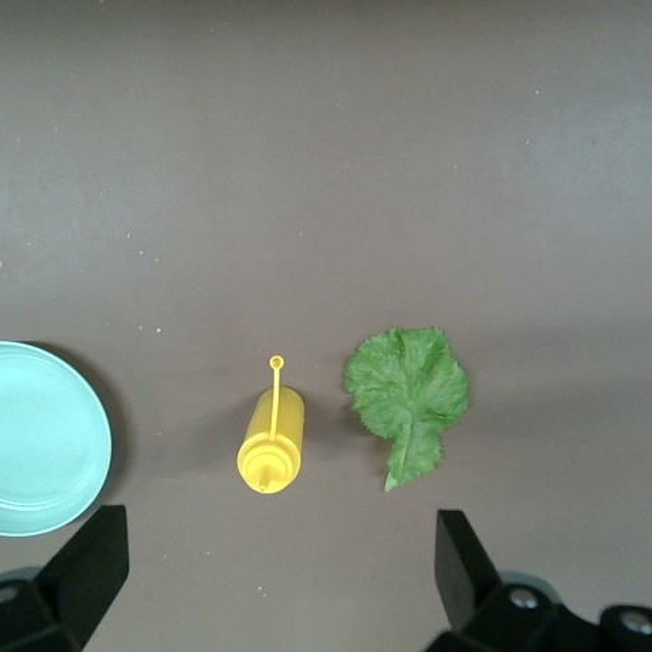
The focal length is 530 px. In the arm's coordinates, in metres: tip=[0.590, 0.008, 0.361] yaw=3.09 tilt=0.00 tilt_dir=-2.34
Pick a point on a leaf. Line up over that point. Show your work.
Leaf: at (406, 383)
Going straight down, the gripper lands at: (305, 347)
Offset right in the picture ≈ 0.100 m
Offset up in the picture ≈ -0.036 m
Picture right, in the arm's axes = (cos(yaw), sin(yaw)) = (cos(3.09), sin(3.09)) = (-0.999, 0.052)
Picture up, in the arm's axes = (-sin(yaw), cos(yaw)) = (-0.052, -0.999)
Move = offset right · picture right + offset up · picture up = 0.100 · (-0.999, 0.052) + (-0.036) · (-0.052, -0.999) = (-0.098, 0.041) m
New position = tip + move = (0.590, 0.008) + (-0.098, 0.041) = (0.492, 0.049) m
Distance to move = √((-0.098)² + 0.041²) = 0.106 m
Already lined up (within 0.02 m)? 0.106 ≥ 0.02, so no
